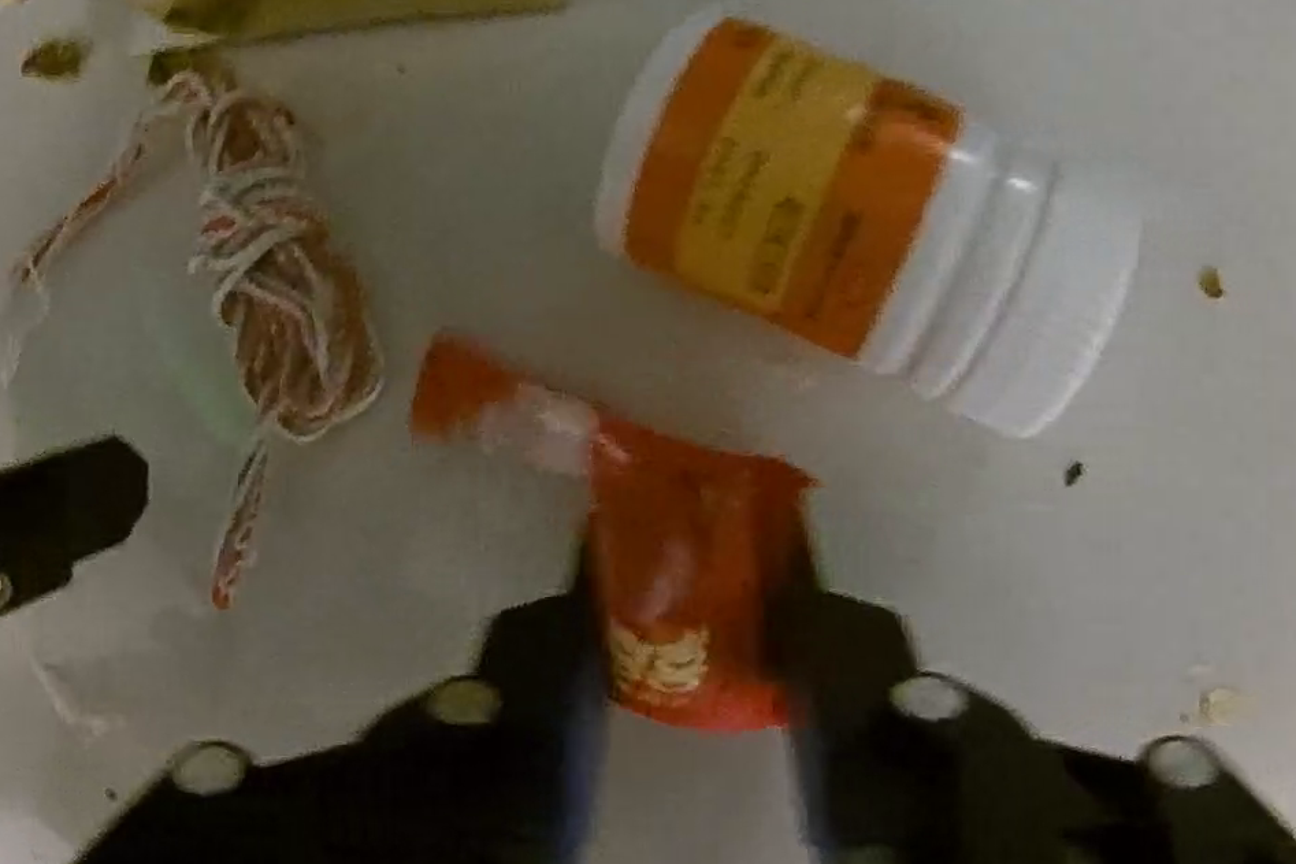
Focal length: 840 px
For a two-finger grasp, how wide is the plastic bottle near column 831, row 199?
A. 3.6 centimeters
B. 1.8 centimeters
A.
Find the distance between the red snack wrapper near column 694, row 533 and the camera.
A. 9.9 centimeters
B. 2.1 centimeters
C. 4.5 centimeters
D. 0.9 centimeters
A.
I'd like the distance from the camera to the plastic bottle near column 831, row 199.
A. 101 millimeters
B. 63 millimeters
A.
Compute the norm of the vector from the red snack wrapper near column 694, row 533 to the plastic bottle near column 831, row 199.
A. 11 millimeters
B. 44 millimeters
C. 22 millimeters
B.
